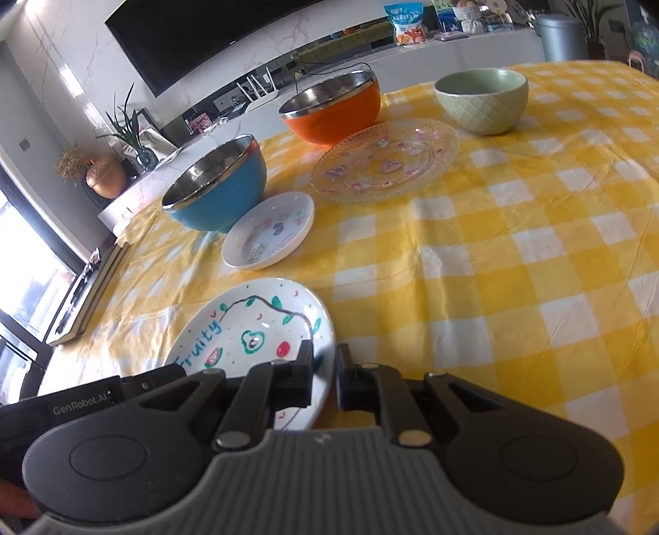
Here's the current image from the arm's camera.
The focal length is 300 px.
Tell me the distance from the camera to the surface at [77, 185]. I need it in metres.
I'd say 1.807 meters.
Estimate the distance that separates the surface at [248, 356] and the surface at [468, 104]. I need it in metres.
roughly 0.273 meters
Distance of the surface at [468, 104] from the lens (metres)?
Somewhere near 0.222 meters.
